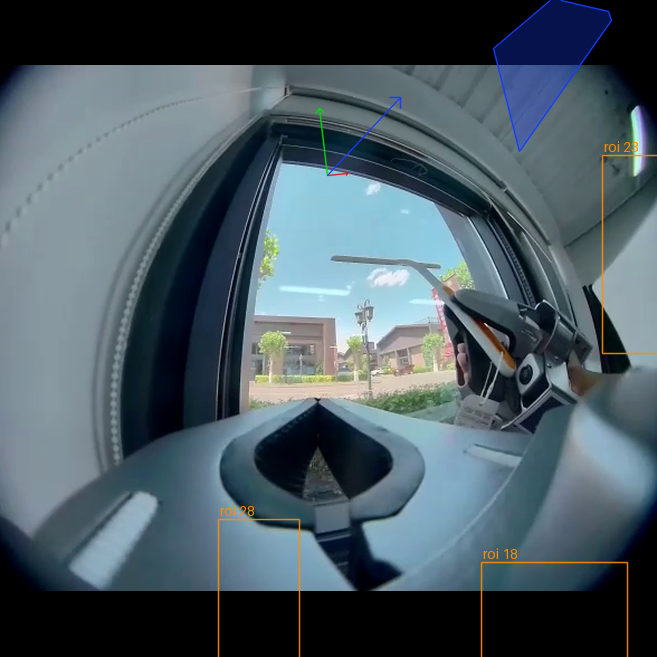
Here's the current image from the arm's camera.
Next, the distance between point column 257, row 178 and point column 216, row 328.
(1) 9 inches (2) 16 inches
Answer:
1
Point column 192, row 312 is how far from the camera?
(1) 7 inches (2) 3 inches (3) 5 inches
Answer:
3
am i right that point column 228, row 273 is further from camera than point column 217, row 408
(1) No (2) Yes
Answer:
2
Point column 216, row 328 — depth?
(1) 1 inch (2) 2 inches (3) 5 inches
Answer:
3
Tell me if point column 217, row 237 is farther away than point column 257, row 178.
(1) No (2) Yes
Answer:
1
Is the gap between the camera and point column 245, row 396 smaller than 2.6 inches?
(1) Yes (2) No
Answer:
2
